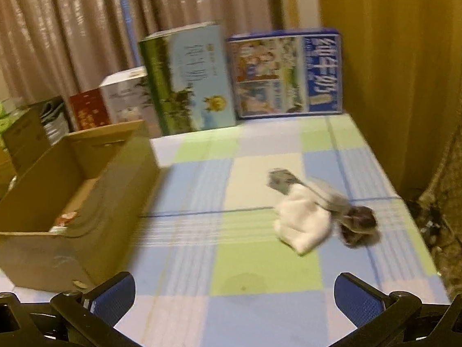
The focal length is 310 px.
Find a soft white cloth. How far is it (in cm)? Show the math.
Pixel: (302, 225)
Edges: (280, 202), (325, 238)
Span in pixels = sqrt((325 - 280)^2 + (238 - 202)^2) = 58 px
True span ≈ 8.5 cm
Depth = focal length * true span / span in pixels = 310 * 8.5 / 58 = 45.4 cm
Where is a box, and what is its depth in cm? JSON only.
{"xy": [109, 200], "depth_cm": 44.2}
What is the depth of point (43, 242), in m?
0.336
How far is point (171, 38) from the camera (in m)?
0.637
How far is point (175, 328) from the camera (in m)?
0.355
